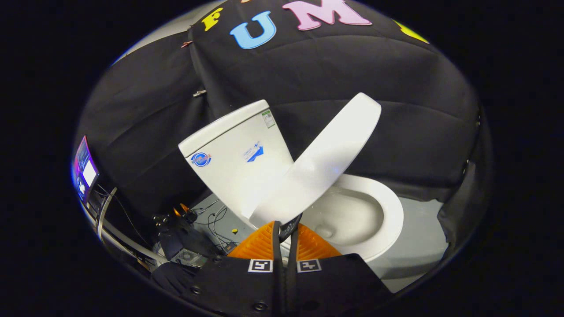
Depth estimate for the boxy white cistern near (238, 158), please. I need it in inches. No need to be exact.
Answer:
17 in.
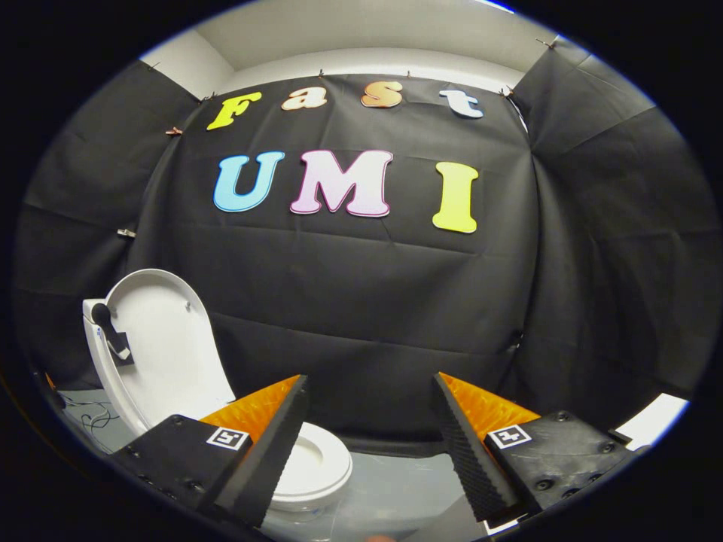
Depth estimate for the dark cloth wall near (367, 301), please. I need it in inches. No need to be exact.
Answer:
31 in.
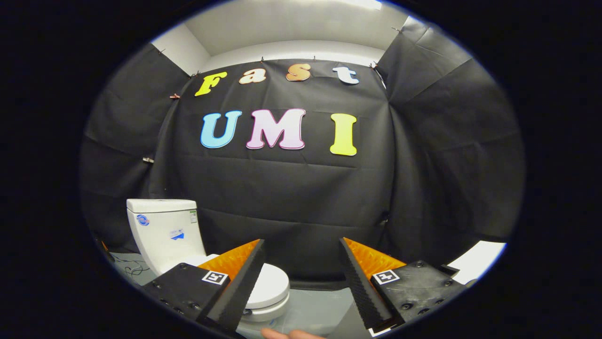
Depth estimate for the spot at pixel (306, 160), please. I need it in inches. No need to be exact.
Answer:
34 in.
